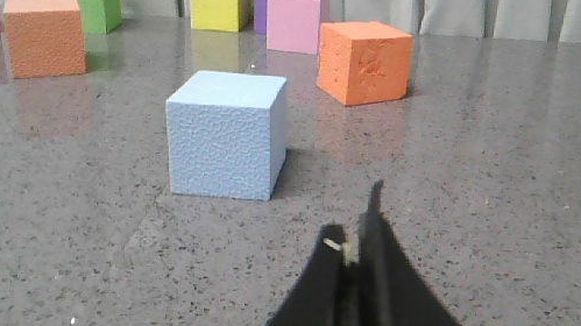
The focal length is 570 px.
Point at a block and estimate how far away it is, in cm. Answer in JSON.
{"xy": [226, 119], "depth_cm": 32.7}
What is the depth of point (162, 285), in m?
0.266
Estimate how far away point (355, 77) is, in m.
0.492
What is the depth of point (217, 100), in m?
0.331
